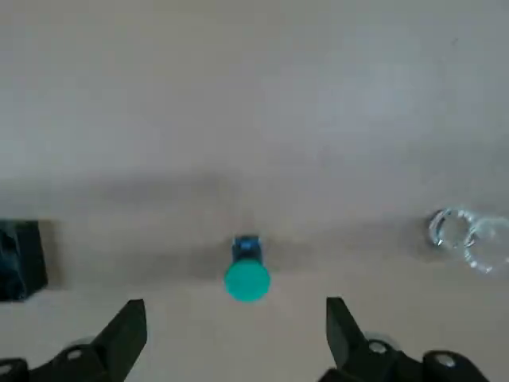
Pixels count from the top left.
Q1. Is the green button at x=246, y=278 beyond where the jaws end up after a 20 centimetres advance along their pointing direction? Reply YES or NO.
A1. NO.

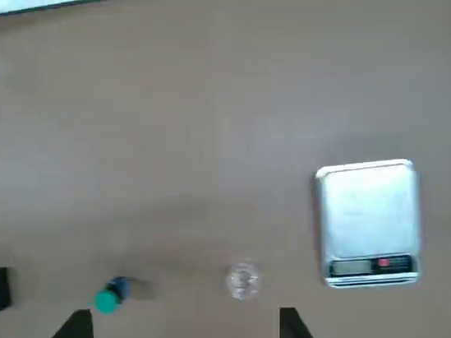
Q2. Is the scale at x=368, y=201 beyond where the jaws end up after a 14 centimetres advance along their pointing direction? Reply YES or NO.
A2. YES.

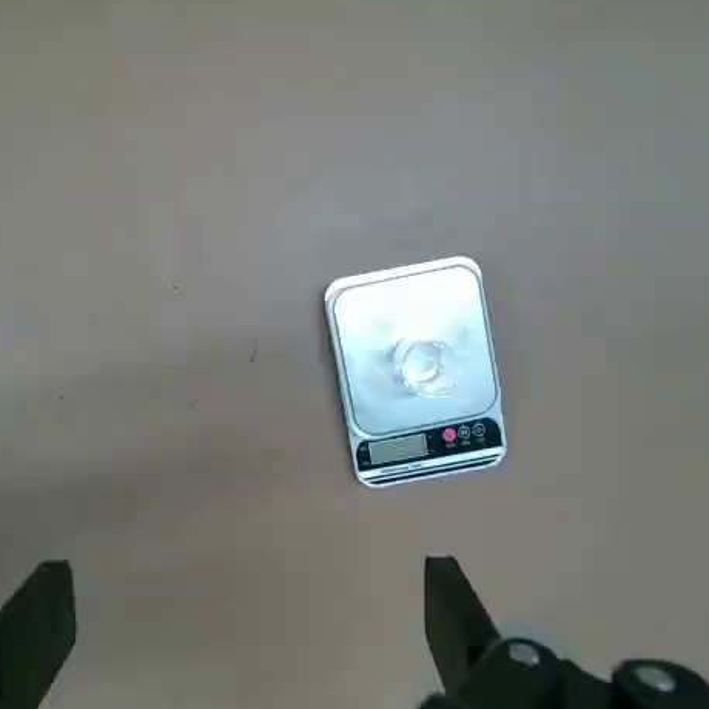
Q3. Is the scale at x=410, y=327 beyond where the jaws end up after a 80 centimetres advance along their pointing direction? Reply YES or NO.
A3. NO.

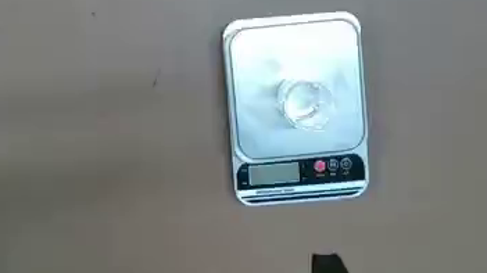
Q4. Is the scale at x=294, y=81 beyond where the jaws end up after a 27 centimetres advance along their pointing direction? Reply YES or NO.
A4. YES.

